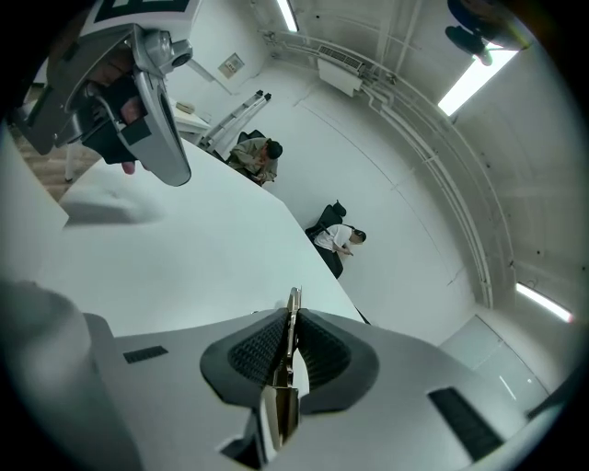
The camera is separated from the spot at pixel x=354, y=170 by 2.11 meters.
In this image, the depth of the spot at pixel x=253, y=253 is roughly 0.25 meters.
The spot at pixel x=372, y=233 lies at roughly 2.23 meters from the camera.
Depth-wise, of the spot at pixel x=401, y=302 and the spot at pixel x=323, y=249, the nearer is the spot at pixel x=323, y=249.
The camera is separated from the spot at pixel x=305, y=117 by 2.11 meters.
